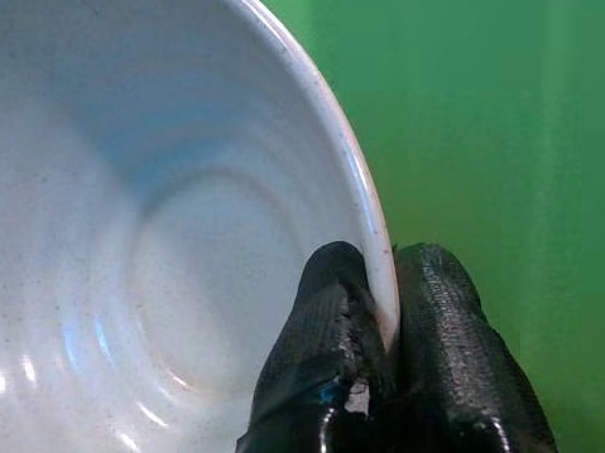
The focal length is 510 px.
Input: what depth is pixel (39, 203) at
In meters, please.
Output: Approximately 0.17m
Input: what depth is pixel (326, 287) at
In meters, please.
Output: Approximately 0.08m
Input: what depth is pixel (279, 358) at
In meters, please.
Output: Approximately 0.07m
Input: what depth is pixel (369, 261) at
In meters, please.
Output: Approximately 0.07m
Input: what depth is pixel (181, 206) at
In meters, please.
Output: Approximately 0.15m
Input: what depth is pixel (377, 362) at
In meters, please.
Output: Approximately 0.07m
